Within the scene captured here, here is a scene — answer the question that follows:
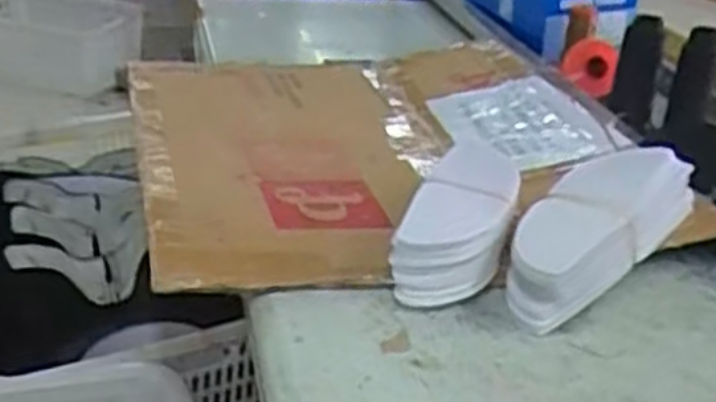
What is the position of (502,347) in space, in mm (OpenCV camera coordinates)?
(102, 104, 667)

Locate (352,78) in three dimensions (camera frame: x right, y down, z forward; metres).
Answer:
(-0.007, -0.150, 1.133)

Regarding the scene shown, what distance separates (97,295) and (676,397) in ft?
2.195

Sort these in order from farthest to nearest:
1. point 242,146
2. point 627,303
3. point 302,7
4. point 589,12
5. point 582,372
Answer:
point 302,7 > point 589,12 > point 242,146 > point 627,303 > point 582,372

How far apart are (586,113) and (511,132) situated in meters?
0.090

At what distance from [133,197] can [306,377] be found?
28.60 inches

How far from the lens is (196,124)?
104.6cm

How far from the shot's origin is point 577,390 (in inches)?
24.62

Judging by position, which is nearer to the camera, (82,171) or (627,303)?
(627,303)

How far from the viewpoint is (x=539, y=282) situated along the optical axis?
66.9 cm

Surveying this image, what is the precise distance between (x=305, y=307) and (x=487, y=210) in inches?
6.58

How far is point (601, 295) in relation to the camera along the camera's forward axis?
734 millimetres

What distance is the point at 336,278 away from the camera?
71.2cm

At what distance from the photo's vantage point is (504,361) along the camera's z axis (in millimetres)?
649

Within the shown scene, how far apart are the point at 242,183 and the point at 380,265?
0.201 m

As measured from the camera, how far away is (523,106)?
1.042 metres

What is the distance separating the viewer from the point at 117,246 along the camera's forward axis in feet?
3.525

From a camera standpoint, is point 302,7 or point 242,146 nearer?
point 242,146

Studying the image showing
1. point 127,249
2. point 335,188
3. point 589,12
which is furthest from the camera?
point 589,12

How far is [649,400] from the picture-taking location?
62.1 cm

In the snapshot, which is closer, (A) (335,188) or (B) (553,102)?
(A) (335,188)

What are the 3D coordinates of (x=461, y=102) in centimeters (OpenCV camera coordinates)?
(11.5, -11.1, 105.1)

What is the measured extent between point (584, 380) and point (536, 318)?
62mm
